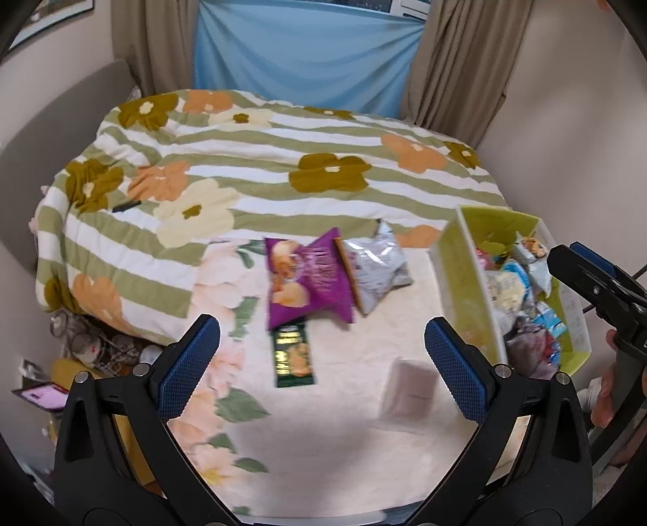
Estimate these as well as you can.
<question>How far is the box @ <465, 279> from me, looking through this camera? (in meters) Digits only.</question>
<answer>0.314</answer>
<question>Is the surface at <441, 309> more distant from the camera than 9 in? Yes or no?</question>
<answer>yes</answer>
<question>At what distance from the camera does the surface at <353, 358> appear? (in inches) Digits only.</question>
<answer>12.3</answer>
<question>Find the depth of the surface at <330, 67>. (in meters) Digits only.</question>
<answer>1.128</answer>
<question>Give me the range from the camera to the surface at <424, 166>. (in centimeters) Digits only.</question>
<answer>89.7</answer>
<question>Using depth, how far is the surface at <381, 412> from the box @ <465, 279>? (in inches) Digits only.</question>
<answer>8.6</answer>
